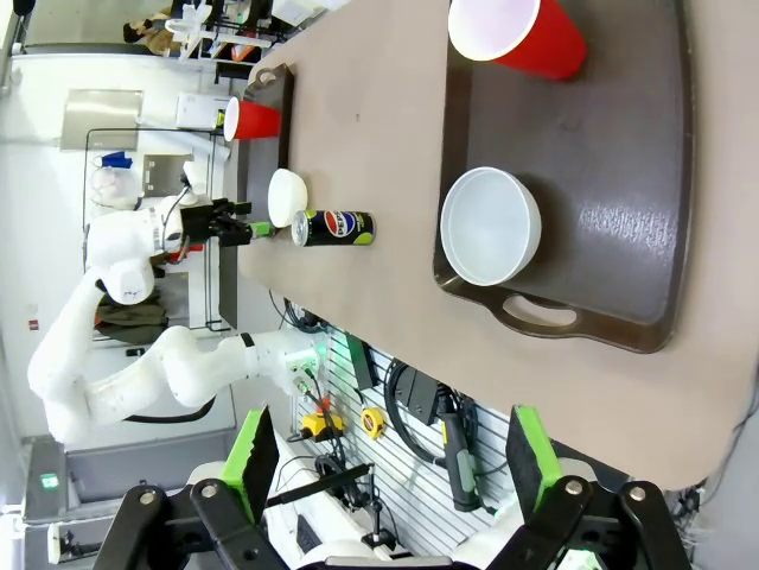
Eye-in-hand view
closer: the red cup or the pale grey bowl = pale grey bowl
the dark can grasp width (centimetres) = 4.7
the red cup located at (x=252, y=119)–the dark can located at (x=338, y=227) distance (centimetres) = 40.5
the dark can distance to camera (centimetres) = 59.8
